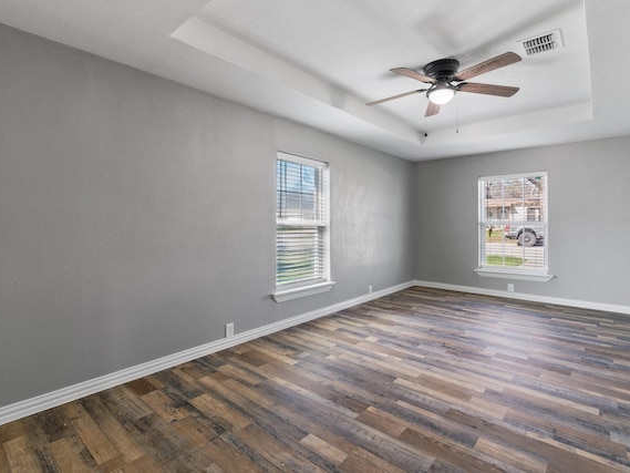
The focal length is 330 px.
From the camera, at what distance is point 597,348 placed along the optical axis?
3.32 metres

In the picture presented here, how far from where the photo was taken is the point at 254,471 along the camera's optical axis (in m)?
1.61

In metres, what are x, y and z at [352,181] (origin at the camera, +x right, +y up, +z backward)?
(0.55, 0.82, -4.89)

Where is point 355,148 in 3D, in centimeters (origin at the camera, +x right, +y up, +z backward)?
(60, 131, -495)

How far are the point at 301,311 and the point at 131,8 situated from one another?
326 centimetres

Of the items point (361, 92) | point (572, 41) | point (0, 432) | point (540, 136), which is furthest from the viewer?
point (540, 136)

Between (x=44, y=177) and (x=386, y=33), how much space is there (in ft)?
8.52

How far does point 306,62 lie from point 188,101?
43.0 inches

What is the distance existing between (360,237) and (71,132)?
3777mm

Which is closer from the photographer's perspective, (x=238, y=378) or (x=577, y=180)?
(x=238, y=378)

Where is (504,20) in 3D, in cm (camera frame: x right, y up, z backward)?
(131, 150, -234)

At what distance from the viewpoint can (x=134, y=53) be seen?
2331 mm

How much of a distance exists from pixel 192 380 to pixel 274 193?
2.04m

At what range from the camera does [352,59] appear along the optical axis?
112 inches

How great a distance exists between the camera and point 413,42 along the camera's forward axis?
2.60 metres

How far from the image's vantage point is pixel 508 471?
5.42 ft

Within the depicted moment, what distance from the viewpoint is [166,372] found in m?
2.66

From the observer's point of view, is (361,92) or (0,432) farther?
(361,92)

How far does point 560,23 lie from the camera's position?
2.36 meters

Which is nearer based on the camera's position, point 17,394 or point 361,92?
point 17,394

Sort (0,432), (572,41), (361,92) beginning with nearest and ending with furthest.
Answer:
(0,432), (572,41), (361,92)

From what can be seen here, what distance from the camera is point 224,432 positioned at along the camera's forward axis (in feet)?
6.25

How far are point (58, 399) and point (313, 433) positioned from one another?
1731 millimetres
